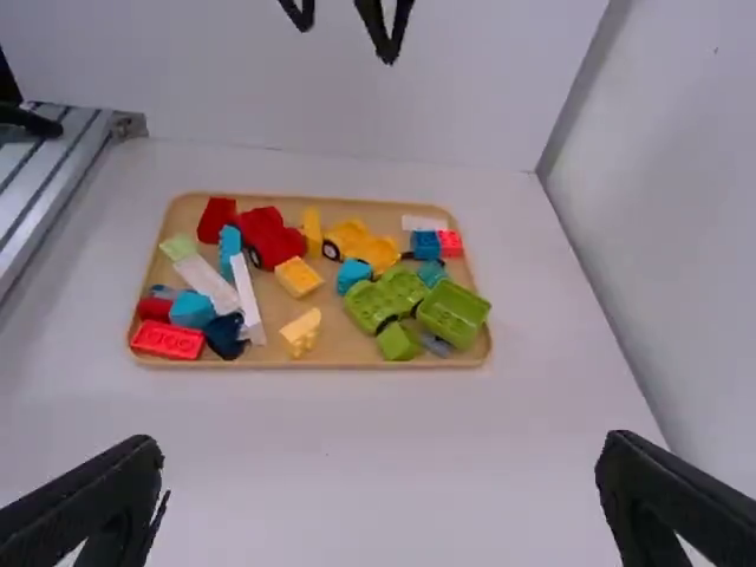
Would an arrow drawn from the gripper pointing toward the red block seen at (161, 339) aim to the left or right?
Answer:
left
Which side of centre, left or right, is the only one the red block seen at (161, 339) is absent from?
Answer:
right
